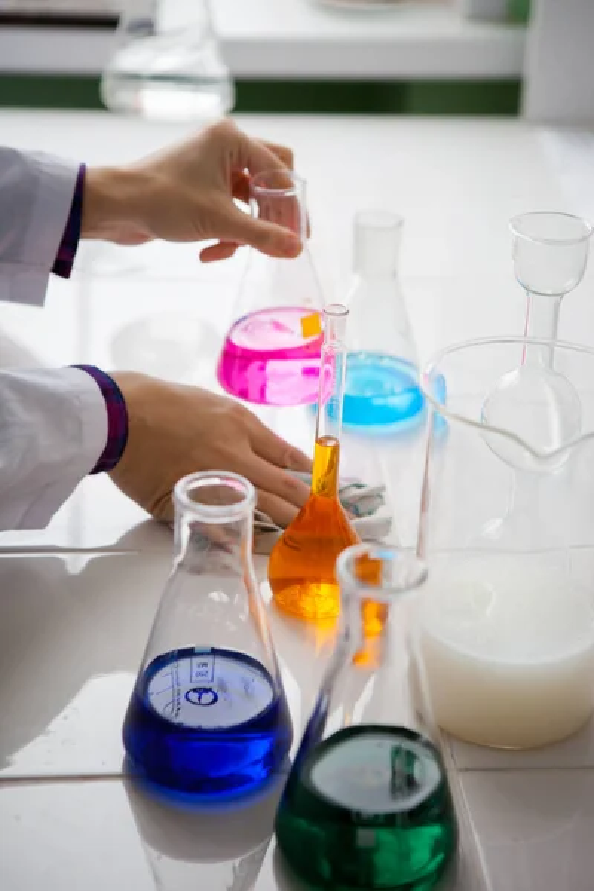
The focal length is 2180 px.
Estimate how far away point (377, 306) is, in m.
1.39
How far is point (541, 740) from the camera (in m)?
1.06
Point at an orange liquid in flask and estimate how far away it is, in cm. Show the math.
Position in the image: (317, 548)
Edges: (312, 619), (324, 437)
Size in pixels = √((324 − 312)² + (619 − 437)²) = 182 px
True size ≈ 9.6 cm
Depth = focal length × true size ÷ size in pixels = 2180 × 9.6 ÷ 182 = 115.0 cm
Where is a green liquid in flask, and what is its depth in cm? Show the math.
Position in the image: (369, 813)
Edges: (276, 816), (453, 810)
Size in pixels = √((453 − 276)² + (816 − 810)²) = 177 px
True size ≈ 7.8 cm
Depth = focal length × true size ÷ size in pixels = 2180 × 7.8 ÷ 177 = 96.1 cm
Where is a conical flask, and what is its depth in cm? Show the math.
Position in the image: (210, 655)
Edges: (204, 798), (216, 471)
Size in pixels = √((216 − 204)² + (798 − 471)²) = 327 px
True size ≈ 15.5 cm
Depth = focal length × true size ÷ size in pixels = 2180 × 15.5 ÷ 327 = 103.3 cm
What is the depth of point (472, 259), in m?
1.62
